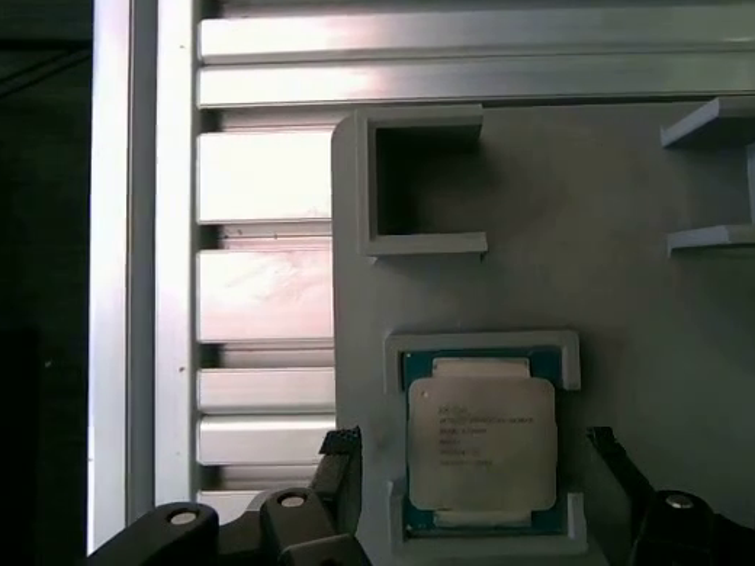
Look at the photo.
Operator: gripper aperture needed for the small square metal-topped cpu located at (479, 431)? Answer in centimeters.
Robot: Close to 4.3 cm.
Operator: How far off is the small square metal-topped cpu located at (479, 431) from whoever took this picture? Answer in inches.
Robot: 6.5 in or so.
